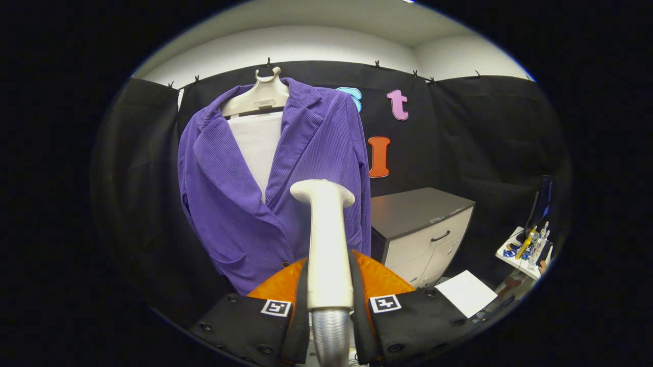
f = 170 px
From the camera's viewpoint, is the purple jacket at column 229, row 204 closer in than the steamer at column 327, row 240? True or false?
False

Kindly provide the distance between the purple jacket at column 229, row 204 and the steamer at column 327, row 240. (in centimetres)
It comes to 27 cm.

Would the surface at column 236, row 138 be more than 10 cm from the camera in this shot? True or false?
True

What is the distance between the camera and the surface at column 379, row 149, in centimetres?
Estimated at 110 cm.

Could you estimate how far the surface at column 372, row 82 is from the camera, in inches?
About 38 in from the camera.

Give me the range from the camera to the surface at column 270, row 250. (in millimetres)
Approximately 324 mm.

